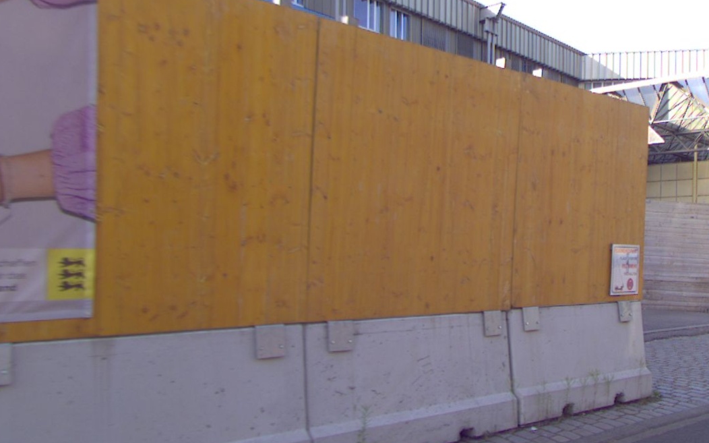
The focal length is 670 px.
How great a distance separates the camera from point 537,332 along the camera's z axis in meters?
5.86

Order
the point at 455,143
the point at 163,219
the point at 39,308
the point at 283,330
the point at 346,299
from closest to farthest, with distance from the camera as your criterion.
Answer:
the point at 39,308 → the point at 163,219 → the point at 283,330 → the point at 346,299 → the point at 455,143

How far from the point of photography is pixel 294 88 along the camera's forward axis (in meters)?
4.58

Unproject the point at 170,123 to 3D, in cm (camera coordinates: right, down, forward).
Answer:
(-106, -56, 420)

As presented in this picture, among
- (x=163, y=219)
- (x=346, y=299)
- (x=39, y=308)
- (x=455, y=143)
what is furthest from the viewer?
(x=455, y=143)

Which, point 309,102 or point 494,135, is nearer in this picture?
point 309,102

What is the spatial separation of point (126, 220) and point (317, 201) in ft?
4.04

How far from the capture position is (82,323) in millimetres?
3971

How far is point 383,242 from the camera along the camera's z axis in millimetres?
5029

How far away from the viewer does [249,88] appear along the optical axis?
14.5 feet

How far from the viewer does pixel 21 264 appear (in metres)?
3.83

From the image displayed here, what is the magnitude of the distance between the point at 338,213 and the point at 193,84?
1250mm

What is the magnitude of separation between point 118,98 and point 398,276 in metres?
2.24

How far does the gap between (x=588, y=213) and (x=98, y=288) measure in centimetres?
434

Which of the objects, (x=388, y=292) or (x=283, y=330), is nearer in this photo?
(x=283, y=330)

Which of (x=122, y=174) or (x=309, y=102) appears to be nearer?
(x=122, y=174)

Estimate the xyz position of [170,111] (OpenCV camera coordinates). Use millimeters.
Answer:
(-1058, -620, 4187)

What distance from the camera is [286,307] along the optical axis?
4.58 m

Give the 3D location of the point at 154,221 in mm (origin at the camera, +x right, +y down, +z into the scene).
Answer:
(-1148, 5, 4152)

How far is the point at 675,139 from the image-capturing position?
37985 mm

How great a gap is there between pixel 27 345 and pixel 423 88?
10.1 feet

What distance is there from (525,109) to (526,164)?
0.46 metres

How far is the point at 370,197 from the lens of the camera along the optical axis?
4958 mm
